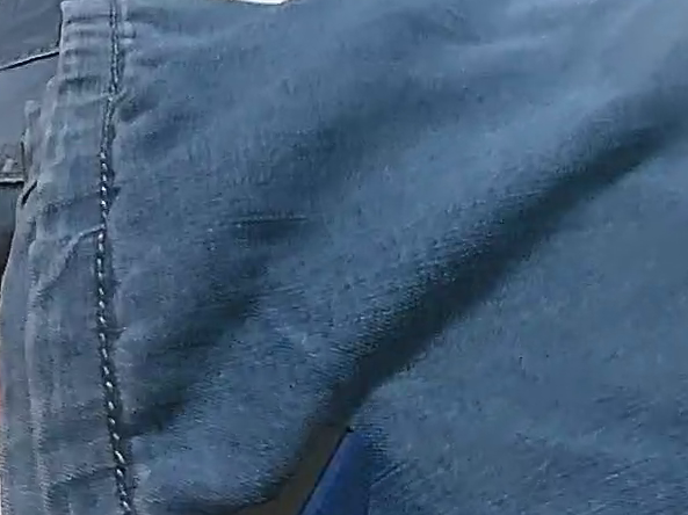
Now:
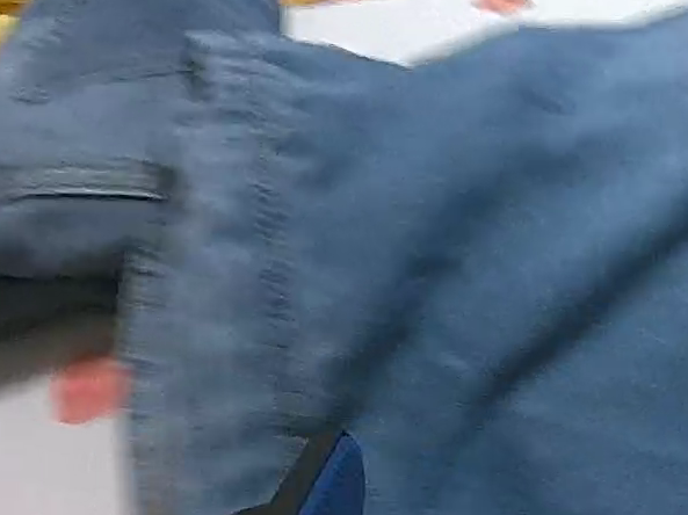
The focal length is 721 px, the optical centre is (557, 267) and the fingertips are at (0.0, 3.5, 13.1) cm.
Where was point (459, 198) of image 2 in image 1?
[316, 148]
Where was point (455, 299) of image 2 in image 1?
[307, 267]
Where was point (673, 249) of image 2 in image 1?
[588, 194]
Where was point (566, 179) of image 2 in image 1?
[454, 119]
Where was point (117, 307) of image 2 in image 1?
out of view
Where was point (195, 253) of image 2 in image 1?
[33, 236]
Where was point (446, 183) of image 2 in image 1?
[301, 132]
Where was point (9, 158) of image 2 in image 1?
out of view
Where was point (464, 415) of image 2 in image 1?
[315, 405]
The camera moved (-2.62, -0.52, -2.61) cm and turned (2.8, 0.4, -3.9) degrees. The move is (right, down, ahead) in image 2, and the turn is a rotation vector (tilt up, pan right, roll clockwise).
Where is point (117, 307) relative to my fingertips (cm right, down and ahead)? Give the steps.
Same point in image 1: out of view, so can't triangulate
Depth by eye ~ 20.9 cm
Right of the camera ~ -14.7 cm
Down from the camera ~ 1.3 cm
Offset = (right, down, depth) - fingertips = (-14.7, 1.3, 20.9) - (0.0, 3.5, 13.1) = (-14.7, -2.2, 7.8) cm
Would closing now pinch that exact spot? no
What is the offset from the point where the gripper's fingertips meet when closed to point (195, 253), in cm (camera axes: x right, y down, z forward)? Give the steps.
Same point in image 1: (33, 236)
Lens distortion: too large to triangulate
Depth by eye ~ 14.5 cm
Right of the camera ~ -8.0 cm
Down from the camera ~ -0.3 cm
Offset = (right, down, depth) - fingertips = (-8.0, -0.3, 14.5) - (0.0, 3.5, 13.1) = (-8.0, -3.8, 1.4) cm
Would closing now pinch that exact spot? no
